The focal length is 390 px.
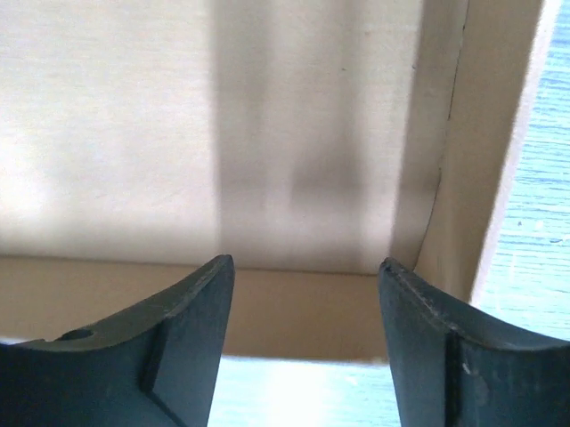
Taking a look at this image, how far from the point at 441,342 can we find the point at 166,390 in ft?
0.194

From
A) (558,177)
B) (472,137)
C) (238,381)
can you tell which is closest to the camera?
(472,137)

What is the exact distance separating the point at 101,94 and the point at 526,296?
0.754 feet

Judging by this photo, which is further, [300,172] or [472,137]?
[300,172]

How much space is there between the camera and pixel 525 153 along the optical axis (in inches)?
6.43

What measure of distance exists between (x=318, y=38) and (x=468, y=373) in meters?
0.136

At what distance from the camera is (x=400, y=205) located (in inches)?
7.08

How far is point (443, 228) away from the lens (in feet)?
0.521

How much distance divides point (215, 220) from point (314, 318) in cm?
6.9

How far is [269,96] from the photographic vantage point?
16.8cm

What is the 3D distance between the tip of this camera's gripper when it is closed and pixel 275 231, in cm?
4.7

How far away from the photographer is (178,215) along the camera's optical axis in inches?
7.75

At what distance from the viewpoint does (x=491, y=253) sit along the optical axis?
117mm

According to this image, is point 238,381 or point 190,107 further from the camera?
point 238,381

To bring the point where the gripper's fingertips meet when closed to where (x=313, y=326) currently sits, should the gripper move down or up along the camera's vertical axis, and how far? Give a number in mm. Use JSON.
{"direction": "down", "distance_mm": 32}

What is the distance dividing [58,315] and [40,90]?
10.2 cm

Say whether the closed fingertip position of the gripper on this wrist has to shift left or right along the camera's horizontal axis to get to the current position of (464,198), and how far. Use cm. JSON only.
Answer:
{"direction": "right", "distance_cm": 5.9}

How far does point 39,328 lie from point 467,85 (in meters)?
0.203

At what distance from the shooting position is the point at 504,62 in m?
0.109

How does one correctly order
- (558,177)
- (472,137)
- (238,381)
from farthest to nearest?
(238,381), (558,177), (472,137)

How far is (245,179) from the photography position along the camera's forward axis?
18.4 cm

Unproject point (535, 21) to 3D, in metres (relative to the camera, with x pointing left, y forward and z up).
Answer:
(-0.063, 0.092, 0.048)

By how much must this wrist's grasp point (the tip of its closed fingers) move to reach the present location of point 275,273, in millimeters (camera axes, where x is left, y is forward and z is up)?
(12, 54, -12)

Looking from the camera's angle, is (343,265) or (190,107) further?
(343,265)

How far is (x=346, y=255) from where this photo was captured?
0.638 ft

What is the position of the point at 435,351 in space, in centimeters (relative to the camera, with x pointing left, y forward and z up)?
(-3.3, 8.1, -3.0)

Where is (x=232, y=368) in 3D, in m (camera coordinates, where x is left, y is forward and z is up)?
(0.032, 0.235, -0.095)
